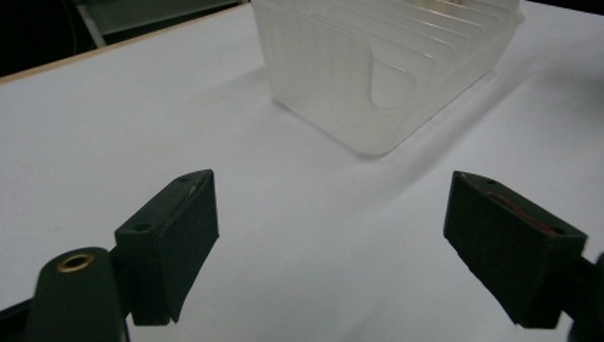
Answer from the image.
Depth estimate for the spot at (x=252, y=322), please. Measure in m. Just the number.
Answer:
0.159
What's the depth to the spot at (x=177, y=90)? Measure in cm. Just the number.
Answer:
30.5
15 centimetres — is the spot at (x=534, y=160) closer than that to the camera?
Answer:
no
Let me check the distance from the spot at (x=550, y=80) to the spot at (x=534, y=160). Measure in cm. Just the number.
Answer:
13.3
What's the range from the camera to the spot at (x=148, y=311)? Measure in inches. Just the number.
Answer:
2.7
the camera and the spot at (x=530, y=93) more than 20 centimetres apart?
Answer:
yes
